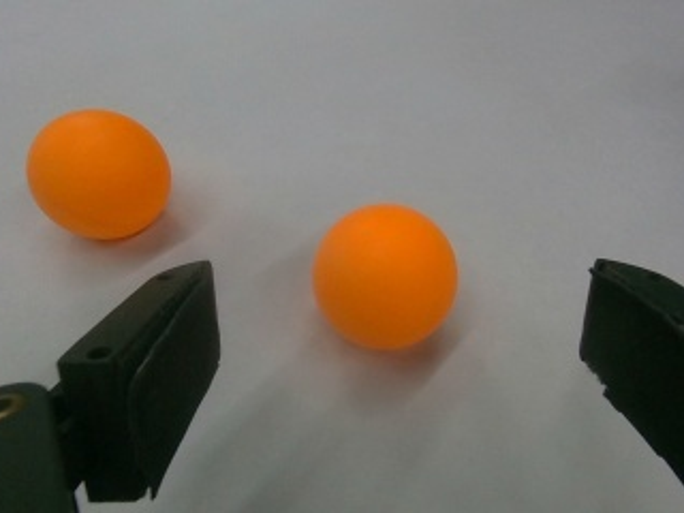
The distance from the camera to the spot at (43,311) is 5 in.
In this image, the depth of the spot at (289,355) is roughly 5 in.
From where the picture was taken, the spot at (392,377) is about 5 in away.
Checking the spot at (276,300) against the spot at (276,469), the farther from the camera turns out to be the spot at (276,300).
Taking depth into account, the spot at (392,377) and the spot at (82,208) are 4 in apart.
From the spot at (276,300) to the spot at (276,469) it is 2 in.
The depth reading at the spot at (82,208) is 5 in.
